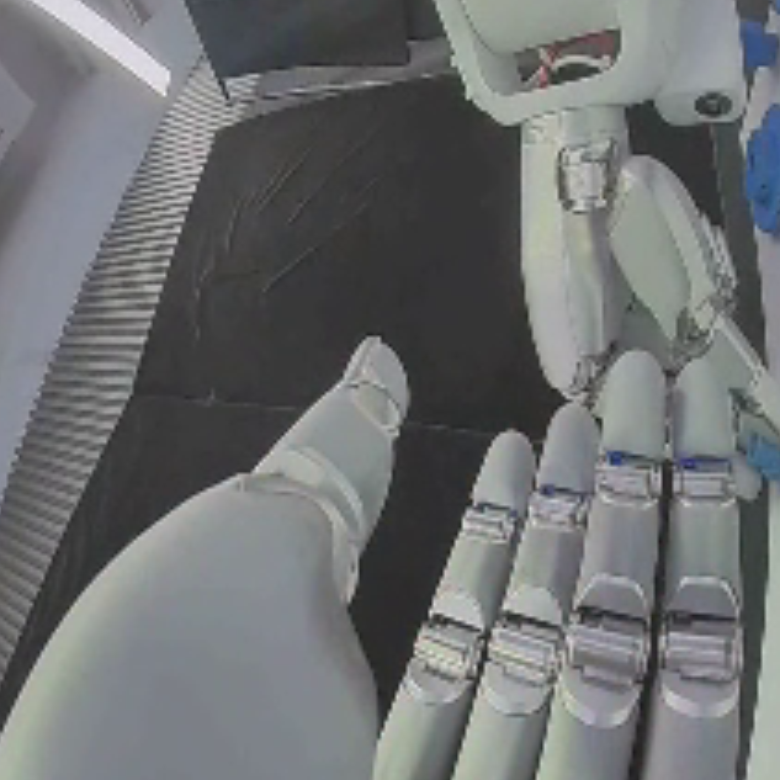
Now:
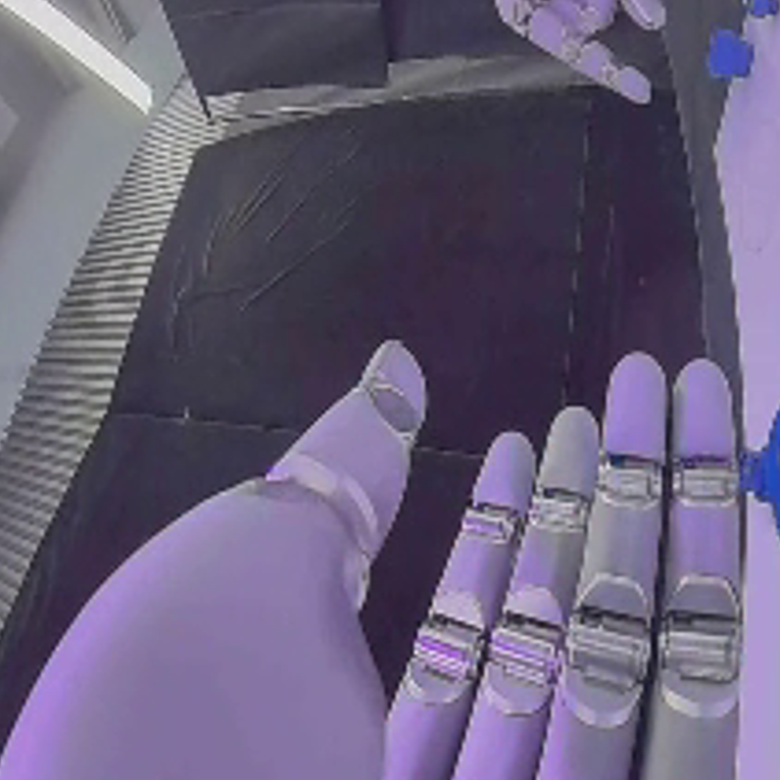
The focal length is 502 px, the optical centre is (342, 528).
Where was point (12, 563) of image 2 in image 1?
[39, 545]
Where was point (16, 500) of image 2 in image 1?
[40, 483]
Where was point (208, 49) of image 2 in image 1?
[226, 31]
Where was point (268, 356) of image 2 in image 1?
[292, 336]
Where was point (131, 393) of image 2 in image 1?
[155, 375]
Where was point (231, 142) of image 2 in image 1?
[249, 123]
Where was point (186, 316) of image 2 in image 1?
[210, 297]
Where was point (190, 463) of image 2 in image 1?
[216, 444]
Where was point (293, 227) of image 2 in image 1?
[316, 207]
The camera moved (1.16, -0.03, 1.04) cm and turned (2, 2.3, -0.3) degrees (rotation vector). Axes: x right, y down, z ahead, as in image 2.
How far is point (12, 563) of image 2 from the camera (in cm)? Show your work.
Same point in image 1: (39, 545)
Lens distortion: too large to triangulate
Estimated depth ≈ 122.4 cm
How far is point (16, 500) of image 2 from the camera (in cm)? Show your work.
Same point in image 1: (40, 483)
Lens distortion: too large to triangulate
Estimated depth ≈ 129.1 cm
